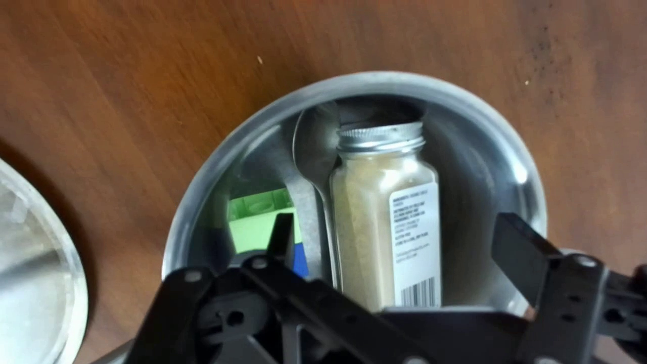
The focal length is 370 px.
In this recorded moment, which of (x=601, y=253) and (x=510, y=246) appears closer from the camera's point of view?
(x=510, y=246)

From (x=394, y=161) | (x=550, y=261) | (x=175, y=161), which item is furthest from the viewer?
(x=175, y=161)

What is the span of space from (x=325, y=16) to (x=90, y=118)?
127 millimetres

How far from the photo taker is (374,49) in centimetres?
20.3

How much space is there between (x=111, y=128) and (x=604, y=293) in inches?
8.07

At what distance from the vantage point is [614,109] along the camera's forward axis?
0.254 metres

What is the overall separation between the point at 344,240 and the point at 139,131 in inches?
4.57

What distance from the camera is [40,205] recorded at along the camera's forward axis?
0.586ft

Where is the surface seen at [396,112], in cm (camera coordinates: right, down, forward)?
(3.4, -3.5, 18.1)

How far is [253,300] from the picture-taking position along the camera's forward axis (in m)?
0.111

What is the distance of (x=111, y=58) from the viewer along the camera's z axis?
0.174 m

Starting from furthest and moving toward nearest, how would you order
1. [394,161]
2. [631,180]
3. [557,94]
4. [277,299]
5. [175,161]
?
[631,180] > [557,94] > [175,161] > [394,161] > [277,299]

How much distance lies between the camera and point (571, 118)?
24.7 centimetres

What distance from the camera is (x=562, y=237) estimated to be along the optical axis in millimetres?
274

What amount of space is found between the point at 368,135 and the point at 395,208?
3.5cm

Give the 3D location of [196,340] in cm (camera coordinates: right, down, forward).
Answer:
(-3.2, 3.8, 9.1)

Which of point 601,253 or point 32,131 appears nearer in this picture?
point 32,131

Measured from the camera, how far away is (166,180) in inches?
7.69

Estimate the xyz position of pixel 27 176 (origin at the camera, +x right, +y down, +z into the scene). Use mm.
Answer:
(-145, -3, 179)

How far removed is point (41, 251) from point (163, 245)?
5.6 cm

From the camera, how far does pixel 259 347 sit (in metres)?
0.112

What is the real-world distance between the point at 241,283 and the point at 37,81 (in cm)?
14.3

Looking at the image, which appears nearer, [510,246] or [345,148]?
[510,246]
